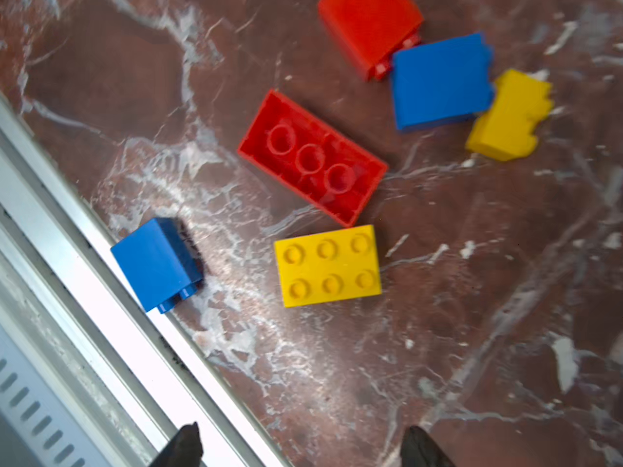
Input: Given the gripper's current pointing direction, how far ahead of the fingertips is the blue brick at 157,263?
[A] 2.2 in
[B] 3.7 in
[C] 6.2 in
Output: [B]
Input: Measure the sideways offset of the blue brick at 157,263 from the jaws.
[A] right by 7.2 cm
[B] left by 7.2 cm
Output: [B]
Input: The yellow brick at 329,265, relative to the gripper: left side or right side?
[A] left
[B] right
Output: [B]
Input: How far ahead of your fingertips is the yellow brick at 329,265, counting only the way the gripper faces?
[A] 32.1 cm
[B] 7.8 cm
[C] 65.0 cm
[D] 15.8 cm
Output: [B]
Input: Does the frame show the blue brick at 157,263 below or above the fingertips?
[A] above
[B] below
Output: [A]
